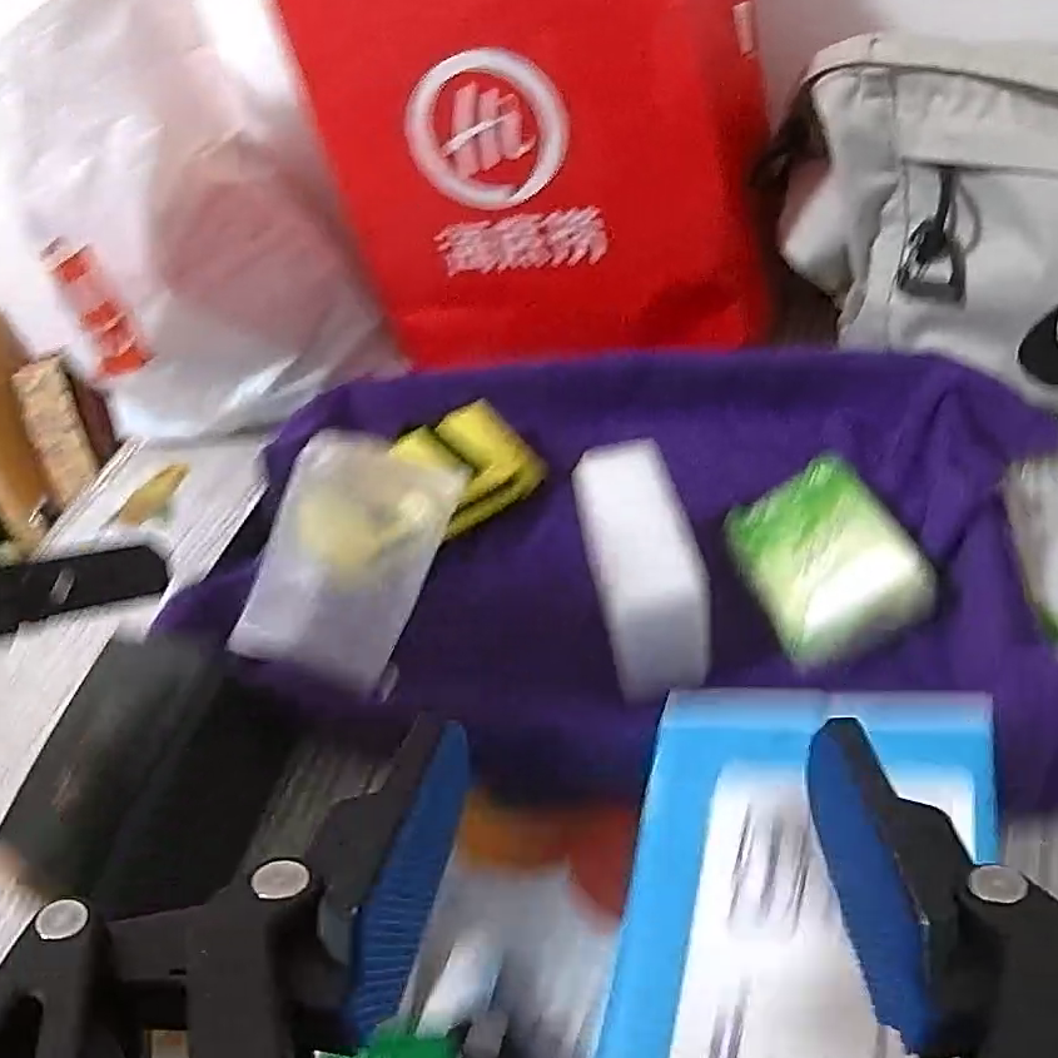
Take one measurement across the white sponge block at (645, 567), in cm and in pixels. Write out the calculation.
Physical size ≈ 3.5 cm
Edges: (595, 580), (699, 554)
Size in pixels = sqrt((699 - 595)^2 + (580 - 554)^2) = 107 px
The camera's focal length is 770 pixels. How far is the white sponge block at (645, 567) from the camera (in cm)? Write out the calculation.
Depth = focal length * physical size / size in pixels = 770 * 3.5 / 107 = 25.2 cm
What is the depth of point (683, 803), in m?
0.180
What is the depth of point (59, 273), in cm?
36.9
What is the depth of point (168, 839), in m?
0.212
